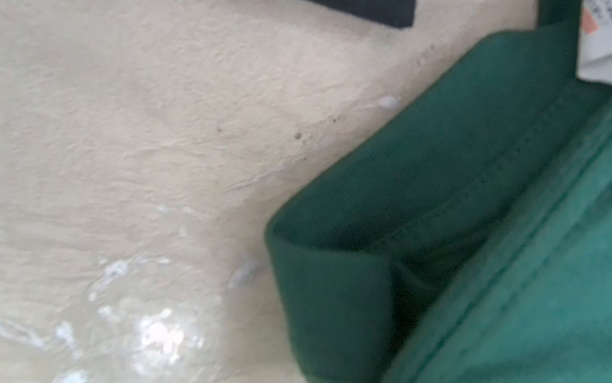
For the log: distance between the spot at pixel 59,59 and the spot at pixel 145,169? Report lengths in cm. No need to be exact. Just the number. 3
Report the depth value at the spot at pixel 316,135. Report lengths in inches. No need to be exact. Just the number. 4
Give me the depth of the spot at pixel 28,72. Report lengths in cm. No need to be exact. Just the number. 11
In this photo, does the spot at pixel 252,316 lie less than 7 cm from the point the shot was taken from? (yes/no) no
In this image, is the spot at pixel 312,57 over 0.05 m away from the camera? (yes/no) yes
